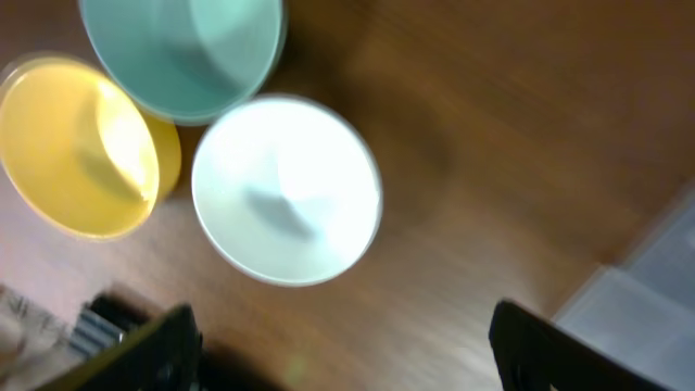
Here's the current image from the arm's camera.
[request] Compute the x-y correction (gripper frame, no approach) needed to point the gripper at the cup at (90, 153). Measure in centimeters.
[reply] left: 21.6 cm; down: 2.4 cm
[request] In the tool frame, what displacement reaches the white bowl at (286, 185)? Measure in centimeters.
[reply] left: 4.8 cm; down: 4.0 cm; forward: 17.9 cm
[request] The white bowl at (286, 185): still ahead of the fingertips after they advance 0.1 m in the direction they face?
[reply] yes
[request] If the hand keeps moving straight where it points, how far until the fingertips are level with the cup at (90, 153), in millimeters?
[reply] 207 mm
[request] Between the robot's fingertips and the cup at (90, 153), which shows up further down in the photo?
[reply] the robot's fingertips
